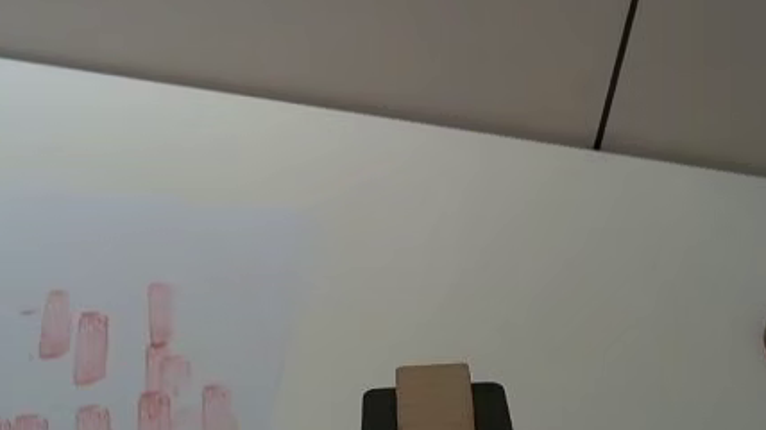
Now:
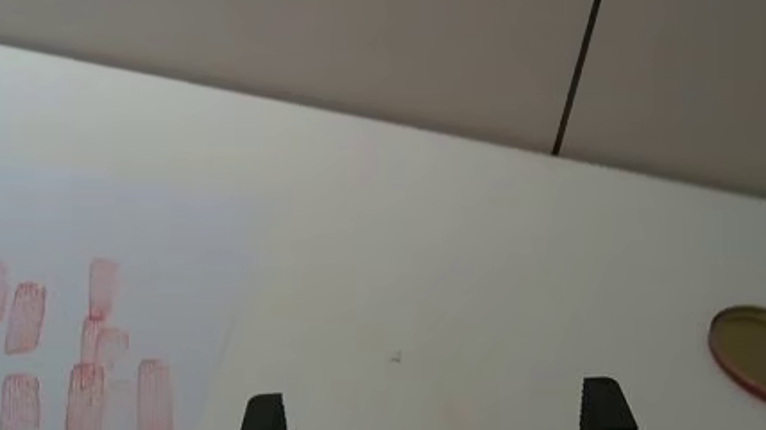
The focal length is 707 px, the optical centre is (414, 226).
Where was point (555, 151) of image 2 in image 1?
[597, 145]
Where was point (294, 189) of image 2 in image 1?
[339, 200]
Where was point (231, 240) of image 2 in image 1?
[282, 258]
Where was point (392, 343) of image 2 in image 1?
[447, 357]
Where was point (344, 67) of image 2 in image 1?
[381, 71]
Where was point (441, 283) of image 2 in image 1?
[491, 293]
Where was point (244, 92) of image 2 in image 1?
[282, 99]
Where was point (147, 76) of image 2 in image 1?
[187, 89]
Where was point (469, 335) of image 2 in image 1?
[522, 346]
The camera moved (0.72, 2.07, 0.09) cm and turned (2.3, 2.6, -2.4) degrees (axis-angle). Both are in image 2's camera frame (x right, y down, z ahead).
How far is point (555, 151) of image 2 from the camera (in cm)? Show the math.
Same point in image 1: (597, 145)
Lens distortion: small
With the camera's turn undone = (597, 145) rotated by (-2.3, -2.6, 2.4) degrees = (565, 181)
Disparity in y = 181 - 151 = 30 px
Pixels from centre = 181 - 226 = -45 px
Depth = (focal length * move down - pixels from centre * move ahead) / disparity = (707 * 2.07 - (-45) * 0.09) / 30 = (1463.49 - (-4.05)) / 30 = 1467.54 / 30 = 48.9 cm
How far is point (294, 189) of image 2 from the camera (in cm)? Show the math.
Same point in image 1: (339, 200)
Lens distortion: small
With the camera's turn undone = (339, 200) rotated by (-2.3, -2.6, 2.4) degrees = (307, 225)
Disparity in y = 225 - 189 = 36 px
Pixels from centre = 225 - 226 = -1 px
Depth = (focal length * move down - pixels from centre * move ahead) / disparity = (707 * 2.07 - (-1) * 0.09) / 36 = (1463.49 - (-0.09)) / 36 = 1463.58 / 36 = 40.7 cm
